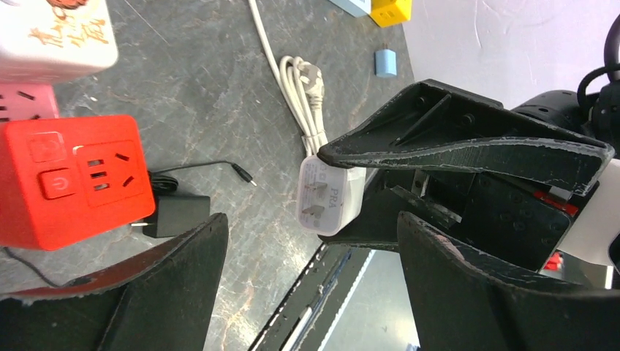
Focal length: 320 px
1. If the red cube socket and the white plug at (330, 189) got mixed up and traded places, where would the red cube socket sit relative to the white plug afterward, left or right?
Right
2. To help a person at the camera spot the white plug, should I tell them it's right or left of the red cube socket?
Right
